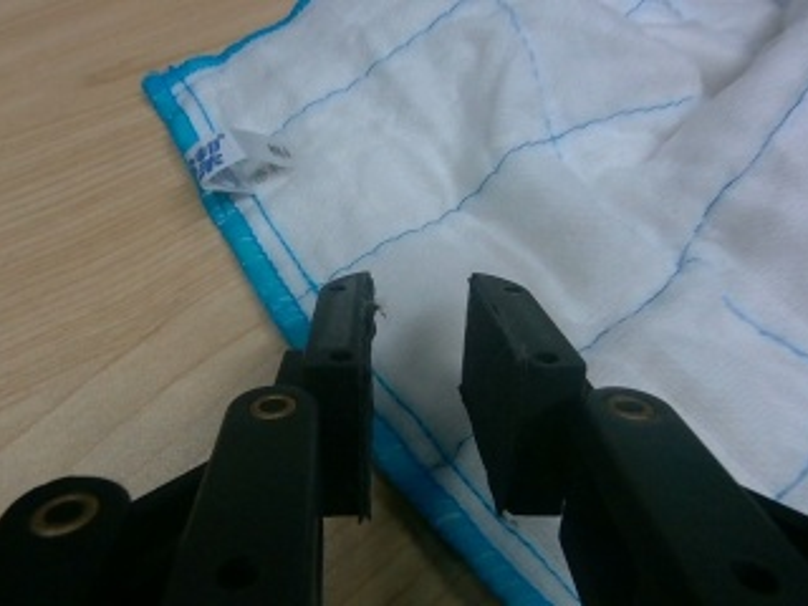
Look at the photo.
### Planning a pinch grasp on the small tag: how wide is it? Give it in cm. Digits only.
1.6

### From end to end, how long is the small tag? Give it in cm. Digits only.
2.4

